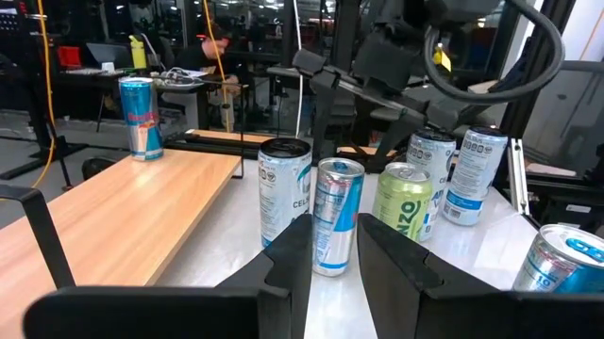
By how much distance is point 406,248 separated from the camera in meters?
0.076

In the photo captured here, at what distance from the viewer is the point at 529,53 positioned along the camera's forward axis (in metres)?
0.541

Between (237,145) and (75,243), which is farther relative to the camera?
(237,145)

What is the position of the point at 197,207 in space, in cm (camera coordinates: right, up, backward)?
(-14.1, -4.6, -40.2)

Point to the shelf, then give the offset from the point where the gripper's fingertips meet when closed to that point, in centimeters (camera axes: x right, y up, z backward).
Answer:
[124,217], offset (-22.9, -3.5, -25.9)

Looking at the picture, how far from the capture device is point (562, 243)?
235 mm

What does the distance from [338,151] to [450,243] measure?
1.054 feet

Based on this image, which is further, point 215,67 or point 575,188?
point 215,67

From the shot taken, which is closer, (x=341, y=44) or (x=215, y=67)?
(x=341, y=44)

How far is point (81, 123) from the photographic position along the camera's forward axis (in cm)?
337.4

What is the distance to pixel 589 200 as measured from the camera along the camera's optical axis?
62.3 centimetres

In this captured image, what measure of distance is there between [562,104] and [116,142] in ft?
13.640

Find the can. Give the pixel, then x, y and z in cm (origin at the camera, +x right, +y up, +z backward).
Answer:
[140,119], at (-27.2, 8.8, -50.1)

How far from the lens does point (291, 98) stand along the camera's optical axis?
1.159 meters

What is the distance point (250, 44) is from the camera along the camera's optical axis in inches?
126.57

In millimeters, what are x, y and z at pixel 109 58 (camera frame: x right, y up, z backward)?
(-1383, 809, -2146)

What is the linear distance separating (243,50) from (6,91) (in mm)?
1965

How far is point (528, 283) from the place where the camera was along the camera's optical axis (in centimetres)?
24.9

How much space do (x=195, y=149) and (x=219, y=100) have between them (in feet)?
6.175
